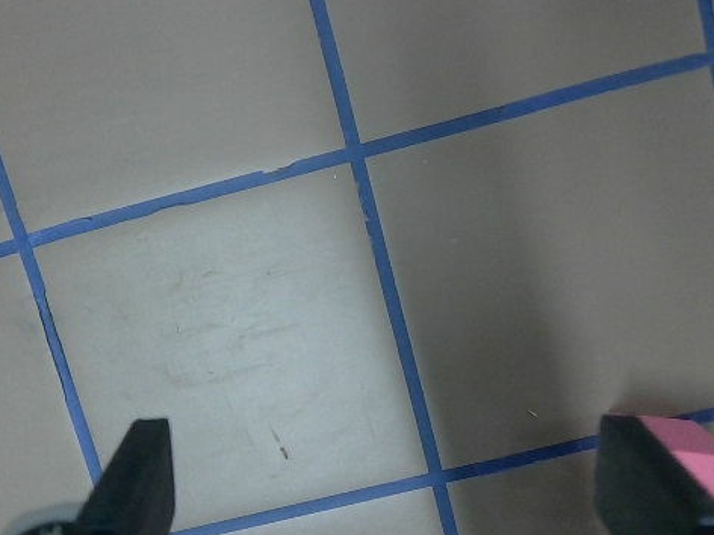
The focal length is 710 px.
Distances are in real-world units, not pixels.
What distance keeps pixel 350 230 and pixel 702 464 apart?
262 mm

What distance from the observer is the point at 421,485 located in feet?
1.660

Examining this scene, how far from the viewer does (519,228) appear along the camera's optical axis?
477mm

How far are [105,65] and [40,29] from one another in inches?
1.92

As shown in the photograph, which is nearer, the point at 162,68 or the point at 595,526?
the point at 162,68

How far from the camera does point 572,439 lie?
19.66 inches

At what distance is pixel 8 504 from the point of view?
20.07 inches

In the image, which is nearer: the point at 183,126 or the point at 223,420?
the point at 183,126

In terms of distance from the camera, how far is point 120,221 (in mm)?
478

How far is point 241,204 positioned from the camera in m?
0.476

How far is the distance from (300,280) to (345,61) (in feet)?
0.488

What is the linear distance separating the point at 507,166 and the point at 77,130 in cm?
28.8

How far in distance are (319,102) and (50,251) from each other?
0.695 ft

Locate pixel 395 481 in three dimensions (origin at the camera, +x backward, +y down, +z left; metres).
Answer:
(-0.505, 0.152, -0.027)

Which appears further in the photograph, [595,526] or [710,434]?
[595,526]

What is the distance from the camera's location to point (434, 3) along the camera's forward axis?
17.92 inches

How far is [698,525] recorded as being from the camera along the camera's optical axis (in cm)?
10.9

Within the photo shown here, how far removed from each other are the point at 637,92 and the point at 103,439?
435 millimetres

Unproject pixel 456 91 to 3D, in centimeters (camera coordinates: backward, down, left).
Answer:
(-46.3, -11.5, -6.5)

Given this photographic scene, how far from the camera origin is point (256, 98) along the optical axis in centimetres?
46.5

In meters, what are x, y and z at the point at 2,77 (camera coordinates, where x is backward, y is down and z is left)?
(-0.463, -0.127, 0.237)
